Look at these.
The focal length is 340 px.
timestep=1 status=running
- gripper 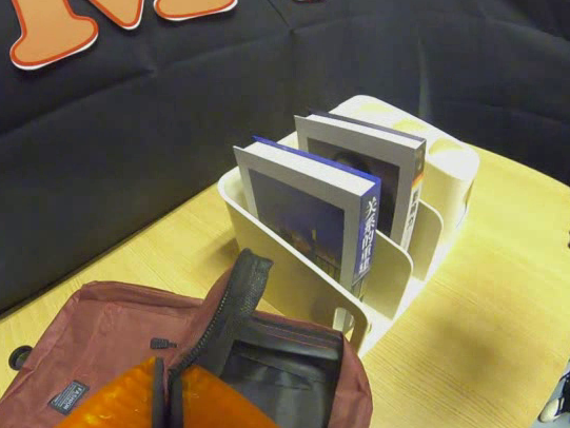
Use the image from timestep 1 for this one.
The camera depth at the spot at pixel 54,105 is 341 mm.
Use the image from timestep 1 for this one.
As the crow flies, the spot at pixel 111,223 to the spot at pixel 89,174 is 119 mm.
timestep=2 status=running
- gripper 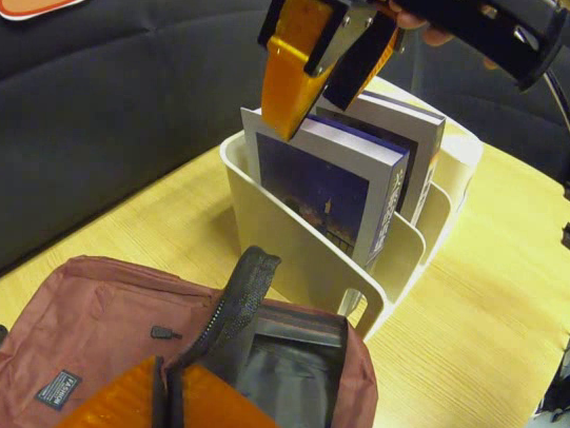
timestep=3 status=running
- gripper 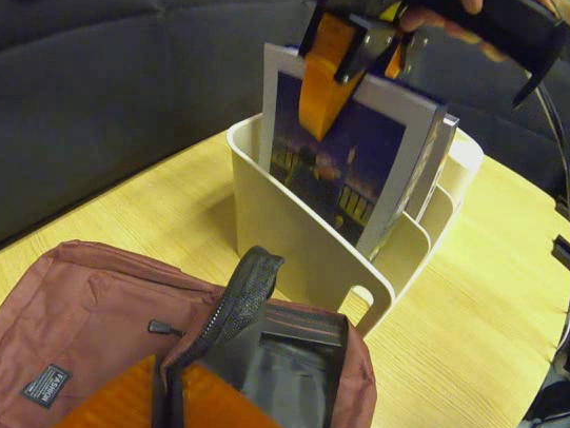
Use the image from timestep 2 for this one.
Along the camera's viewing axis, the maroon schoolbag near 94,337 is 280 mm out.
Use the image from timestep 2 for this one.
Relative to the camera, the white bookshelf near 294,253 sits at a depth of 356 mm.
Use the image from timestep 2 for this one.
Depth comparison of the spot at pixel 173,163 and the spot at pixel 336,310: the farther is the spot at pixel 173,163.
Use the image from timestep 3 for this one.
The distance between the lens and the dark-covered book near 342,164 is 275 mm.
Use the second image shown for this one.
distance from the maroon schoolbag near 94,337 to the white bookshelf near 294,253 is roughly 232 mm
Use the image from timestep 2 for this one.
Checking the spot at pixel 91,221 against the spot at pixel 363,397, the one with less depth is the spot at pixel 363,397.
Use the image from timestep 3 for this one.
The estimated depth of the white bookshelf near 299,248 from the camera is 347 mm.
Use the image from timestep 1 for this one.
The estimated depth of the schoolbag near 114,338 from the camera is 329 mm.
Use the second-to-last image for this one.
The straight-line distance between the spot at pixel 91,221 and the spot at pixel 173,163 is 188 mm.
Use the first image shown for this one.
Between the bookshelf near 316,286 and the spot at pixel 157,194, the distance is 360 mm.
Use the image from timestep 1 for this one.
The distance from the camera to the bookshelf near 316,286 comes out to 340 mm.
